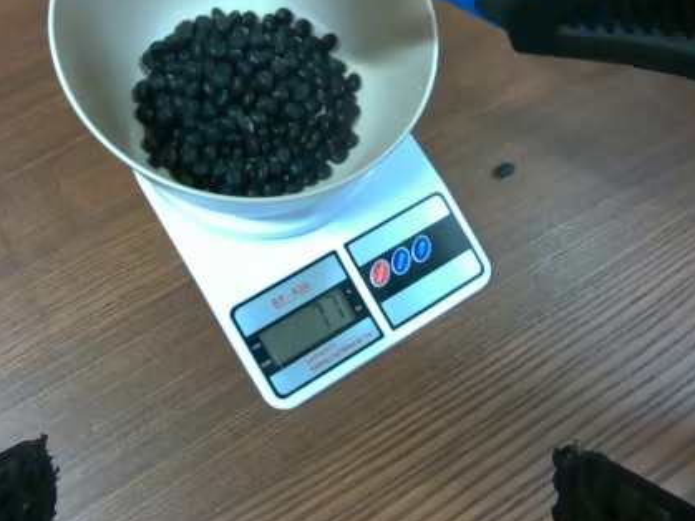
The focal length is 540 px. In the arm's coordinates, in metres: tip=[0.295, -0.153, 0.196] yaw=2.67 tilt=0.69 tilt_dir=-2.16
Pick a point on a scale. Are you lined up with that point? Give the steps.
Scale: pixel (324, 282)
Where the gripper would land if lowered straight down: (276, 431)
Offset right in the picture ≈ 0.023 m
Offset up in the picture ≈ 0.080 m
Picture right, in the arm's axes = (cos(yaw), sin(yaw)) = (cos(2.67), sin(2.67)) = (-0.891, 0.454)
Picture up, in the arm's axes = (-sin(yaw), cos(yaw)) = (-0.454, -0.891)
Move = offset right × picture right + offset up × picture up = 0.023 × (-0.891, 0.454) + 0.080 × (-0.454, -0.891) = (-0.057, -0.061) m
New position = tip + move = (0.295, -0.153) + (-0.057, -0.061) = (0.238, -0.214) m
Distance to move = √((-0.057)² + (-0.061)²) = 0.083 m
Lined up (within 0.02 m)? 0.083 ≥ 0.02, so no
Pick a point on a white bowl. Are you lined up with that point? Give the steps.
White bowl: pixel (110, 17)
Where the gripper would land if lowered straight down: (276, 431)
Offset right in the picture ≈ -0.087 m
Offset up in the picture ≈ 0.196 m
Picture right, in the arm's axes = (cos(yaw), sin(yaw)) = (cos(2.67), sin(2.67)) = (-0.891, 0.454)
Picture up, in the arm's axes = (-sin(yaw), cos(yaw)) = (-0.454, -0.891)
Move = offset right × picture right + offset up × picture up = -0.087 × (-0.891, 0.454) + 0.196 × (-0.454, -0.891) = (-0.011, -0.214) m
New position = tip + move = (0.295, -0.153) + (-0.011, -0.214) = (0.284, -0.367) m
Distance to move = √((-0.011)² + (-0.214)²) = 0.214 m
Lined up (within 0.02 m)? 0.214 ≥ 0.02, so no
